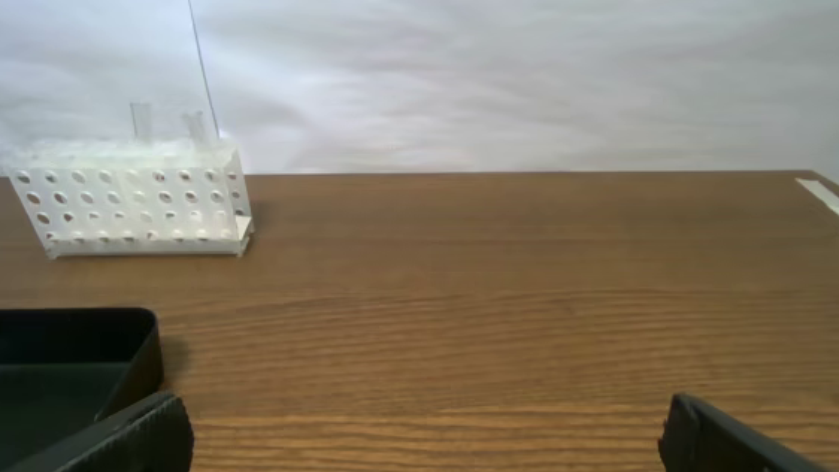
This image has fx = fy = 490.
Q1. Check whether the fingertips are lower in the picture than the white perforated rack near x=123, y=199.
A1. yes

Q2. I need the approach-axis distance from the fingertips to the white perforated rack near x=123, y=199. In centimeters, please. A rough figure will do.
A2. 30

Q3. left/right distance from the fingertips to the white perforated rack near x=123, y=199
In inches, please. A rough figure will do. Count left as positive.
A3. 11

